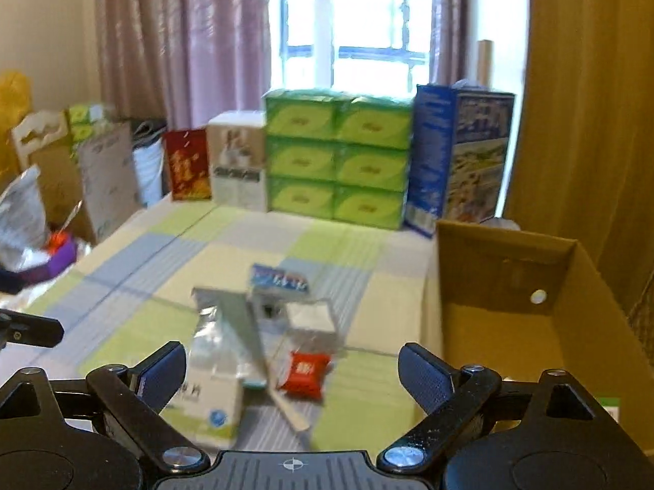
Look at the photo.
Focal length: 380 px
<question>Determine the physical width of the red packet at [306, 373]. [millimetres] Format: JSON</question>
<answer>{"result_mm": 39}</answer>
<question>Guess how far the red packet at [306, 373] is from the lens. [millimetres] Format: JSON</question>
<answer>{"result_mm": 389}</answer>
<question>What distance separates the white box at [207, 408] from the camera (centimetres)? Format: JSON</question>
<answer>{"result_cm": 32.0}</answer>
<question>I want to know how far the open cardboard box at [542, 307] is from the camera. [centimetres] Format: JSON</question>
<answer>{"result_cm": 46.5}</answer>
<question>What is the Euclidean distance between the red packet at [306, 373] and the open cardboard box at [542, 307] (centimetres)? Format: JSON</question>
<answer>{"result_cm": 36.1}</answer>
